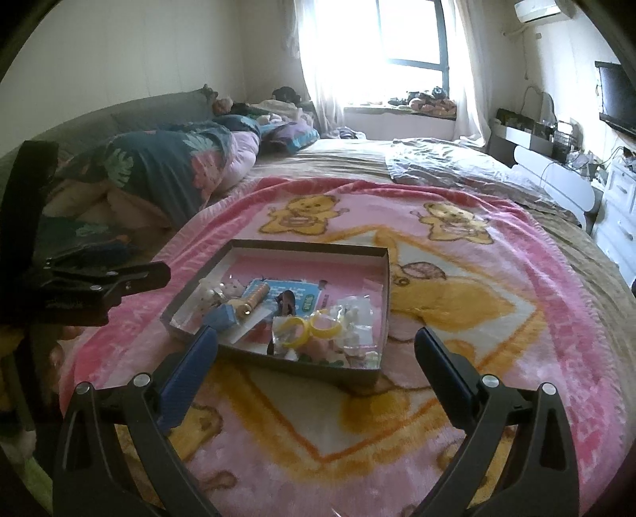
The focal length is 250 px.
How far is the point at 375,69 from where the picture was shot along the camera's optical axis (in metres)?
2.219

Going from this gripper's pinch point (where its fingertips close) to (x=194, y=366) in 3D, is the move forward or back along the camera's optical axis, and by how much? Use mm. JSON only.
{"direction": "back", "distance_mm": 43}

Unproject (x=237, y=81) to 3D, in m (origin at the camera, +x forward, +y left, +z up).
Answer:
(2.135, 0.899, 2.060)

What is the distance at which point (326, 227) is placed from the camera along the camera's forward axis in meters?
0.535

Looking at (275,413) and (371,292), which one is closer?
(275,413)

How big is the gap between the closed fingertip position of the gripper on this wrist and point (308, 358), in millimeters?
140

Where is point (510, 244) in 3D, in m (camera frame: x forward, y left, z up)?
(0.425, -0.444, 0.039)

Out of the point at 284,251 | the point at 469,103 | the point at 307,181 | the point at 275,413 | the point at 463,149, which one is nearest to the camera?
the point at 275,413

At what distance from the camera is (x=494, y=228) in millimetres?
486

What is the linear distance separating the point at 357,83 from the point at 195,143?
2640 millimetres

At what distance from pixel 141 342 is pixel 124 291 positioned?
0.269 metres

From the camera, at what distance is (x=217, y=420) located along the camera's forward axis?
207mm

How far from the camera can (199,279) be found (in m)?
0.382

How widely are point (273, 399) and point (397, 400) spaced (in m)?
0.136

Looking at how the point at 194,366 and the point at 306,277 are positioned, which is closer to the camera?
the point at 194,366

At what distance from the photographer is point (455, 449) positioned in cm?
15.8

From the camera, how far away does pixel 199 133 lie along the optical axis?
64.2 cm

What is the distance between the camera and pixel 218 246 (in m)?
0.521

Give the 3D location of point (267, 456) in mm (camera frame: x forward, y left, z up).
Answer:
(177, 46, -188)

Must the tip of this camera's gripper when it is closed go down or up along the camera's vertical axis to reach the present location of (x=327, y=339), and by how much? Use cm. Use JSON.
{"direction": "down", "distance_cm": 4.9}

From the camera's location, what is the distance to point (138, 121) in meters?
1.082

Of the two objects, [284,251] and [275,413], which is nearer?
[275,413]

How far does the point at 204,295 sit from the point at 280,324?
14.9 centimetres

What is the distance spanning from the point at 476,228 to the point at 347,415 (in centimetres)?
50.4

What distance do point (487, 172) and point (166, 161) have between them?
1255mm

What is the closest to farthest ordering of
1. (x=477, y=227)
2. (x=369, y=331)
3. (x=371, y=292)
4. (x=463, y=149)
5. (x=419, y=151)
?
1. (x=369, y=331)
2. (x=371, y=292)
3. (x=477, y=227)
4. (x=419, y=151)
5. (x=463, y=149)

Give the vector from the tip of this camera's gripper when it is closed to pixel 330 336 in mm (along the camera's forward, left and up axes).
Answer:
(124, -15, -43)
